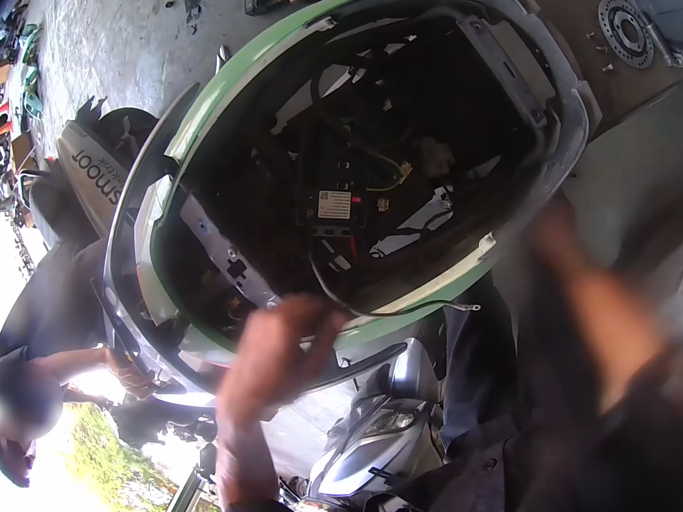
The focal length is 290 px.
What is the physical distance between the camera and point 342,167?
37.0 centimetres

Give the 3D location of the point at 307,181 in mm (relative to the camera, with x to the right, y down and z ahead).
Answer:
(-46, -97, 369)

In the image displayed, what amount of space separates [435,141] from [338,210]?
25.5 cm

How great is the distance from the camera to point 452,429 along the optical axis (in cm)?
42.1

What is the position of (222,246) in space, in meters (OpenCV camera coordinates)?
(-0.143, -0.012, 0.326)

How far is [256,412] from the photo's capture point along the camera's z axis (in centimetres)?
21.1

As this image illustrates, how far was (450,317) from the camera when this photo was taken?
636 millimetres

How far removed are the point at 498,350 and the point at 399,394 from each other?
54.1 cm

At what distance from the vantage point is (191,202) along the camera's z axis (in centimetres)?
30.9

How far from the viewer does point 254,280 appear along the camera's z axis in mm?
339

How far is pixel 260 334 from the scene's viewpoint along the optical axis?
0.22 m

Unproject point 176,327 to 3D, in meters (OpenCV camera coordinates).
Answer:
(-0.252, 0.105, 0.374)

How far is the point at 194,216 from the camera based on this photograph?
12.47 inches

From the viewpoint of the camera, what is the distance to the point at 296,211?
0.38m
